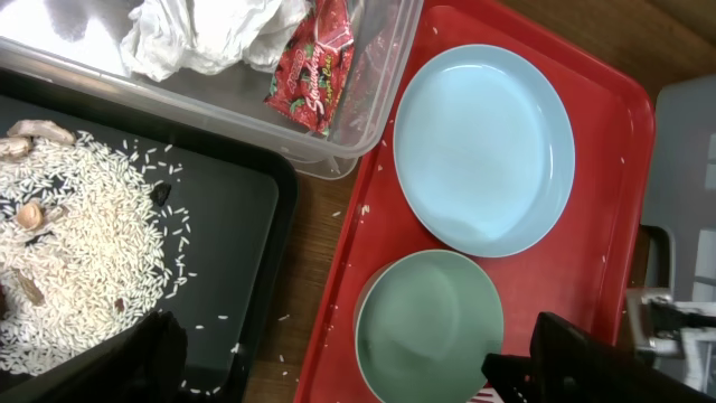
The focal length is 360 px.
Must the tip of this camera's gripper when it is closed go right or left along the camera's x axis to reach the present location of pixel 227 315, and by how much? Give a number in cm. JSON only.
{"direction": "left", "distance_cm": 9.5}

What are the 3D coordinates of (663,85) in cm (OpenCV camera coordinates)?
(35.0, -13.5, 41.3)

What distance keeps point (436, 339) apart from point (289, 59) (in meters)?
0.253

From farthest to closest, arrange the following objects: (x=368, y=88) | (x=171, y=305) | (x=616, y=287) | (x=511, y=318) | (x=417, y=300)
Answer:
(x=616, y=287) > (x=511, y=318) > (x=417, y=300) > (x=171, y=305) > (x=368, y=88)

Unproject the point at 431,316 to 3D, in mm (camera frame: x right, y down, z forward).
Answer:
(61, 96, 309)

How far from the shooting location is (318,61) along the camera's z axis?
0.274 meters

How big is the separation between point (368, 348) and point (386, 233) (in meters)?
0.093

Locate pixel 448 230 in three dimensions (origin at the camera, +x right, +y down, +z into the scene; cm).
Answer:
(7.7, 2.3, 31.6)

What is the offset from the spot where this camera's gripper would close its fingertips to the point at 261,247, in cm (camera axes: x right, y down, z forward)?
(-7.3, 0.0, 17.7)

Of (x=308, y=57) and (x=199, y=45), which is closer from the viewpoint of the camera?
(x=199, y=45)

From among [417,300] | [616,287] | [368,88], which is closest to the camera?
[368,88]

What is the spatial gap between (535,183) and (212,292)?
29.9cm

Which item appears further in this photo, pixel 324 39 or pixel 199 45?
pixel 324 39

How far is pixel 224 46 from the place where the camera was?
238 millimetres

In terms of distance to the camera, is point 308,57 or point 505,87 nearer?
point 308,57

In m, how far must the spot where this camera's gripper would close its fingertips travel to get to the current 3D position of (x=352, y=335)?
0.207

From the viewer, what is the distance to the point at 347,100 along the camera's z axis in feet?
0.914

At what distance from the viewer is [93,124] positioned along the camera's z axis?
0.788ft

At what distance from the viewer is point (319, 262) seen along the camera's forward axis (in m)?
0.287

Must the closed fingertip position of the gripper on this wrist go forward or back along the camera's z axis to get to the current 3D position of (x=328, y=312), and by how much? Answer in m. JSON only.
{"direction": "forward", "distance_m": 0.189}

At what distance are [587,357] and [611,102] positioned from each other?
406 mm

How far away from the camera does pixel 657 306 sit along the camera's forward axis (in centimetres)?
22.3

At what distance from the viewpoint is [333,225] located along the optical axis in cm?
29.2

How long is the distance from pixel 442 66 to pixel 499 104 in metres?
0.067

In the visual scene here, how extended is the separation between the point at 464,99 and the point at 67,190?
1.025ft

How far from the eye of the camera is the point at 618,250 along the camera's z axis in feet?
1.217

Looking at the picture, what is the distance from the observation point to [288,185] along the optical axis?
0.266m
